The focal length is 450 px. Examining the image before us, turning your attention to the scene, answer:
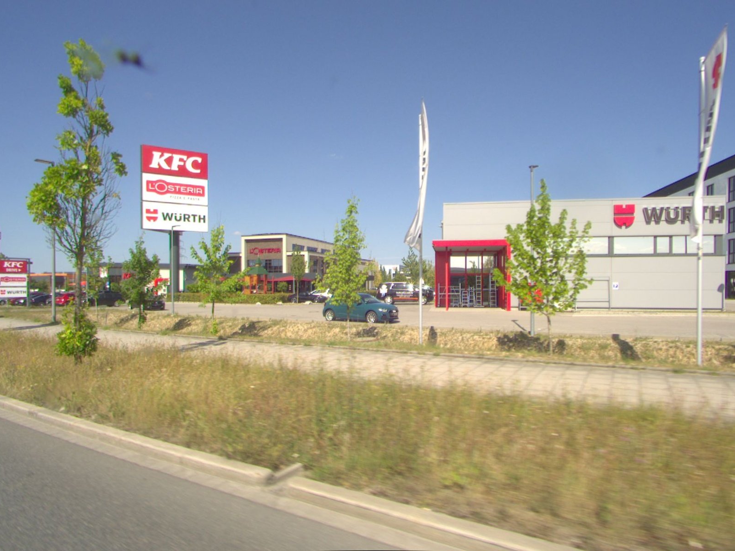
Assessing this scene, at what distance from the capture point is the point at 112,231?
28.2 ft

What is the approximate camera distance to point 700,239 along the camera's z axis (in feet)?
32.8

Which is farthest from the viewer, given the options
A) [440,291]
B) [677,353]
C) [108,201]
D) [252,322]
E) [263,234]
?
[263,234]

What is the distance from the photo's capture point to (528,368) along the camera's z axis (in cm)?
764

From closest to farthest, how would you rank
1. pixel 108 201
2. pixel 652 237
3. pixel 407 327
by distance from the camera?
pixel 108 201
pixel 407 327
pixel 652 237

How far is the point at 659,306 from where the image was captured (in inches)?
1059

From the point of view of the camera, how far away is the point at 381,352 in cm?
959

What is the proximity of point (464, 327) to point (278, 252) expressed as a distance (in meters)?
53.5

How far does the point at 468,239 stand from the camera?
93.2 feet

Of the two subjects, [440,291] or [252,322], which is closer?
[252,322]

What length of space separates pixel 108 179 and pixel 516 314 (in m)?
22.5

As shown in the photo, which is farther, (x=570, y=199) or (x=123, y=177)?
(x=570, y=199)

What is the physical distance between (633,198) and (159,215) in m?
54.0

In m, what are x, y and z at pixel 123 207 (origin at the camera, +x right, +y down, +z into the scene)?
(-4.64, -1.24, 8.66)

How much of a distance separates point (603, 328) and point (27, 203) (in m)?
18.8

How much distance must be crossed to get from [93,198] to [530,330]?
50.6 feet

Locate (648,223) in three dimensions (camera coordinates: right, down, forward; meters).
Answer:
(16.99, -3.00, 27.10)

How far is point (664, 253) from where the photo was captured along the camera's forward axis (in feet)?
88.9

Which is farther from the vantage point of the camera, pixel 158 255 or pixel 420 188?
pixel 158 255

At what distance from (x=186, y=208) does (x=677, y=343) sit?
5917 cm

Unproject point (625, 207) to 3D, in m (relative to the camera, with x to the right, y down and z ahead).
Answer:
(15.77, -4.00, 27.38)

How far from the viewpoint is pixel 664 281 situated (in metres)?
26.9

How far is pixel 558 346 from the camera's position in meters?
15.0
